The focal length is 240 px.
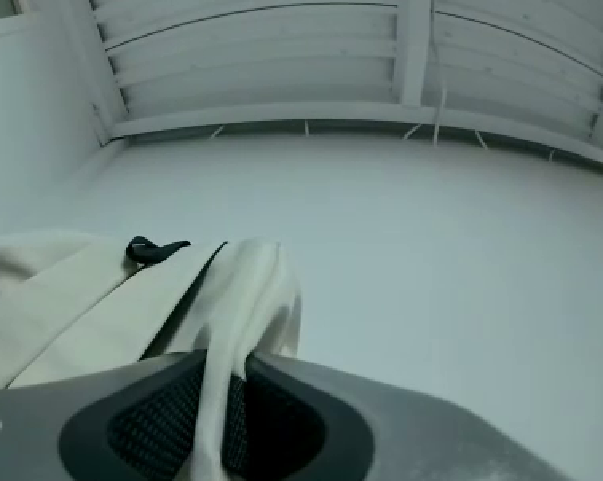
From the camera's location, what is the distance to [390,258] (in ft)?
2.448

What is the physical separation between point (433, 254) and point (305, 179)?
55.5cm

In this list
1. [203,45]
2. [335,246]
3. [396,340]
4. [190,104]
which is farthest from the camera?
[190,104]

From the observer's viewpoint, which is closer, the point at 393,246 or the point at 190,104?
the point at 393,246

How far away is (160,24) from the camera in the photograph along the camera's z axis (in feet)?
3.060

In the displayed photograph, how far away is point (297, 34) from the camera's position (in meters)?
1.079

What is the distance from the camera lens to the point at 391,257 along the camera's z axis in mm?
751

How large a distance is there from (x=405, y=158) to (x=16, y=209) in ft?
6.319

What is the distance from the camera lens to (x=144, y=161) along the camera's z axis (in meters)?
1.138

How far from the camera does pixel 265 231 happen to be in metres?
0.801

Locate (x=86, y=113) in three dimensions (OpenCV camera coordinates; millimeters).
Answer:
(-1286, -827, 998)

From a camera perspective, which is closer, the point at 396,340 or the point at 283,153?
the point at 396,340

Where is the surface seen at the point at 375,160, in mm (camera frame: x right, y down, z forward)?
(359, -371, 1138)

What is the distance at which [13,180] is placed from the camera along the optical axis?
583 mm

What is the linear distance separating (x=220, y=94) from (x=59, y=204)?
1.142 metres

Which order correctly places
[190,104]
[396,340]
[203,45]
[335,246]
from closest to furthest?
[396,340]
[335,246]
[203,45]
[190,104]

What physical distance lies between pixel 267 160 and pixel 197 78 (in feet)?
2.460

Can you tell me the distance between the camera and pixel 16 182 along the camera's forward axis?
602 millimetres

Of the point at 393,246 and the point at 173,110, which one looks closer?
the point at 393,246

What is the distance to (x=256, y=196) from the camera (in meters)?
0.926

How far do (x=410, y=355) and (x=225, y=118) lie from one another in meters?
1.353

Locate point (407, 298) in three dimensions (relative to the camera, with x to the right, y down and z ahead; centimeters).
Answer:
(28.8, 15.3, 65.4)

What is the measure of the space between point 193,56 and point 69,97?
803 millimetres
